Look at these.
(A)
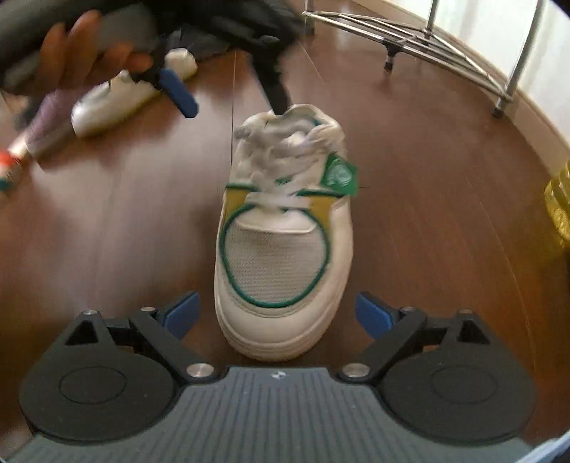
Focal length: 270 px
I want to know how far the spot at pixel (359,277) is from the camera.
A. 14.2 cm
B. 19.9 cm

B. 19.9 cm

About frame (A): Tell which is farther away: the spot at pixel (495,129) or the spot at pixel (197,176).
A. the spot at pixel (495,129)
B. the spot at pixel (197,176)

A. the spot at pixel (495,129)

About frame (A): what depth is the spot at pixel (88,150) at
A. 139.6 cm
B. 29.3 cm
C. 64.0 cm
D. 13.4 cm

B. 29.3 cm

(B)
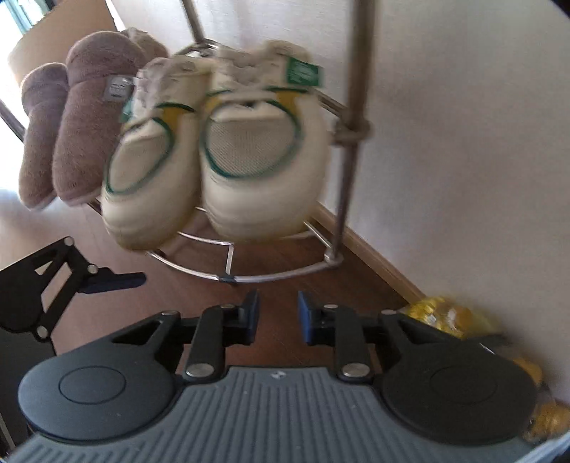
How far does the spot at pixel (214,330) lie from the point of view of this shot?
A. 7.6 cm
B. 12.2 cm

A. 7.6 cm

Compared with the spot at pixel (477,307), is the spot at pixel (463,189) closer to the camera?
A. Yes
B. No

A. Yes

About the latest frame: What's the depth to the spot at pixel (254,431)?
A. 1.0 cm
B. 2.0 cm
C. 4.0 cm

C. 4.0 cm

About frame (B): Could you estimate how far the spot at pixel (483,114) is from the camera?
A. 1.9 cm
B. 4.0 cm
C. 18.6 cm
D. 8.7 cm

C. 18.6 cm

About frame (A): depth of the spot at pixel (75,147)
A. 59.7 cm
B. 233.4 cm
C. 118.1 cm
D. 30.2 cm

D. 30.2 cm

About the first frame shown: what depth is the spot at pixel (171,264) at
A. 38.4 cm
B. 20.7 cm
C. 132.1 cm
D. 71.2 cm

B. 20.7 cm

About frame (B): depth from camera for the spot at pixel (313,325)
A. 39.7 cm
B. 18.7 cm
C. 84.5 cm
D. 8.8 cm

D. 8.8 cm

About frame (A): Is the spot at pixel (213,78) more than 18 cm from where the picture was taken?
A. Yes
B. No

A. Yes

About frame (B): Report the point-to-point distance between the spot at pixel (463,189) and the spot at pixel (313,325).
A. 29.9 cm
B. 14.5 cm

A. 29.9 cm

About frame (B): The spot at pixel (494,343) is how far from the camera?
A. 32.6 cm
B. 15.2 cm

A. 32.6 cm

